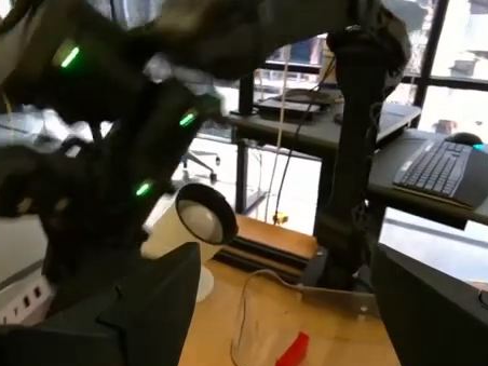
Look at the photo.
> How much approach distance remains between the fingertips and the red block @ (293,356)?
Estimated 10.5 in.
> Where's the red block @ (293,356) relative to the claw, left or right?
Right, that's it.
> In the image, to point at the red block @ (293,356), up or down for the end effector?
It has to go down to point at the red block @ (293,356).
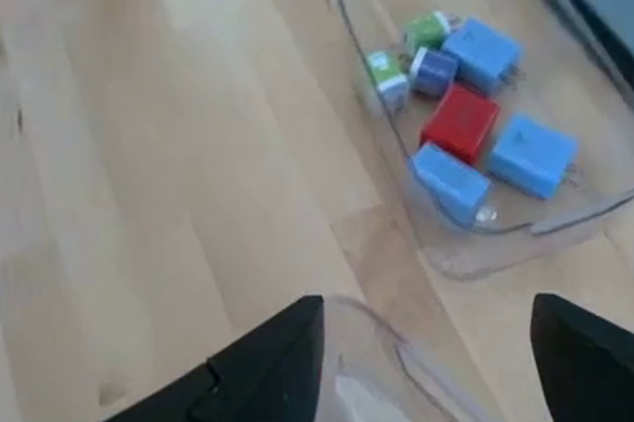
> How much approach distance remains between the fingertips and the red block @ (461,121)?
Estimated 12.7 in.
> Where's the red block @ (461,121) relative to the claw, left or right?
Right, that's it.
